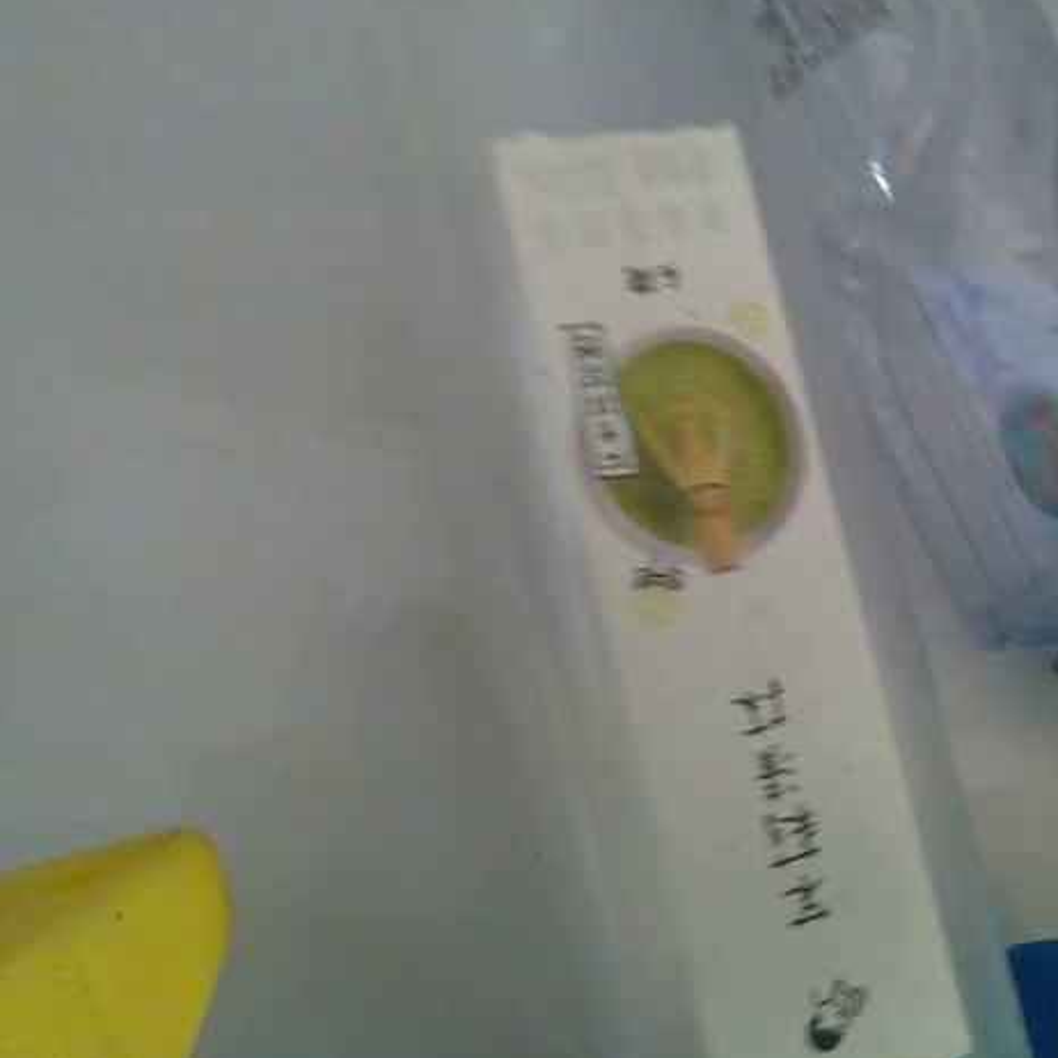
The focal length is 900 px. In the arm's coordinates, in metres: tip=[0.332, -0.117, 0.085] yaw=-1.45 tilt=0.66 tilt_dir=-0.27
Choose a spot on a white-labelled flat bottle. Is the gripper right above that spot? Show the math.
White-labelled flat bottle: at (1047, 427)
Going straight down, the gripper lands at: (646, 854)
Gap right in the picture ≈ 0.067 m
Gap up in the picture ≈ 0.057 m
Picture right, in the arm's axes = (cos(yaw), sin(yaw)) = (cos(-1.45), sin(-1.45)) = (0.121, -0.993)
Picture up, in the arm's axes = (-sin(yaw), cos(yaw)) = (0.993, 0.121)
Move = gap right × picture right + gap up × picture up = 0.067 × (0.121, -0.993) + 0.057 × (0.993, 0.121) = (0.065, -0.060) m
Target = tip + move = (0.332, -0.117) + (0.065, -0.060) = (0.397, -0.177) m
Length of the move = √(0.065² + (-0.060)²) = 0.088 m
Lined up (within 0.02 m)? 0.088 ≥ 0.02, so no
